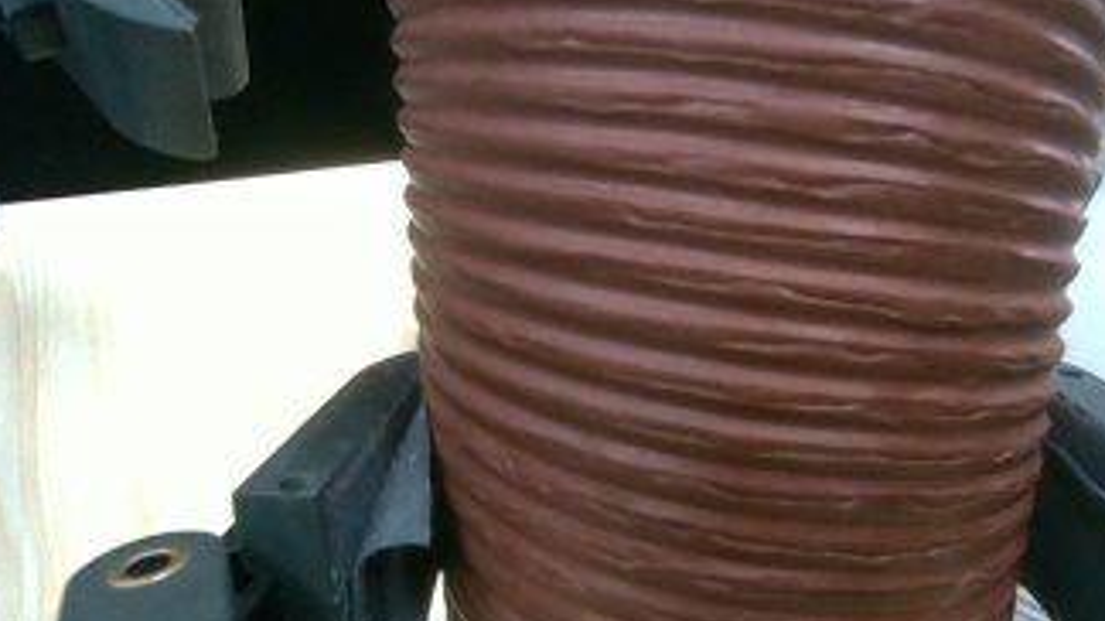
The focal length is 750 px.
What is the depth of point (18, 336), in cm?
30.2
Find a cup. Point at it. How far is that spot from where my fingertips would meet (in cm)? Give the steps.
Where the fingertips would meet: at (706, 385), depth ≈ 11.2 cm
Cup: at (745, 342), depth ≈ 5.5 cm
Forward = object depth − fingertip depth = 5.5 − 11.2 = -5.7 cm
Right of the fingertips ≈ -0.2 cm
Down from the fingertips ≈ -0.6 cm
Straight-line distance = √(forward² + right² + down²) = √((-5.7)² + (-0.2)² + (-0.6)²) = 5.7 cm
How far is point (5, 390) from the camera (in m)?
0.274
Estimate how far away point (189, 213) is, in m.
0.410
